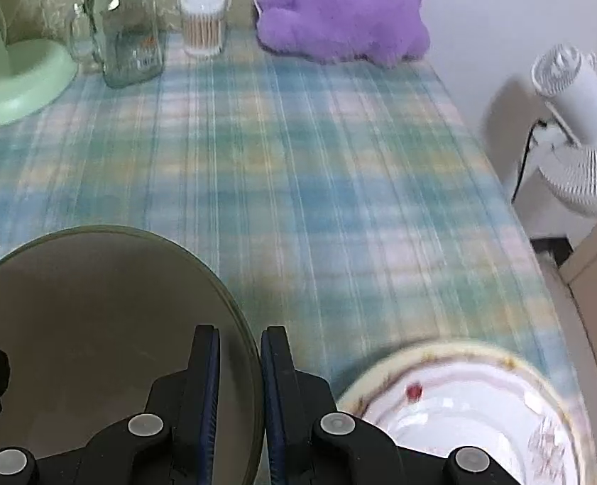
Between the spot at x=216, y=50 and the floral plate at x=474, y=410, the more distant from the lens is the spot at x=216, y=50.
The camera sees the spot at x=522, y=476 at a depth of 9.6 inches.
The range from the camera to the spot at x=384, y=459 is 2.8 inches.
The camera is separated from the spot at x=311, y=136 by 17.2 inches.
The floral plate at x=474, y=410 lies at a distance from the spot at x=216, y=50 of about 18.8 inches.
Compared with the spot at x=79, y=266, the spot at x=487, y=398 is farther from the lens by 5.0 inches.
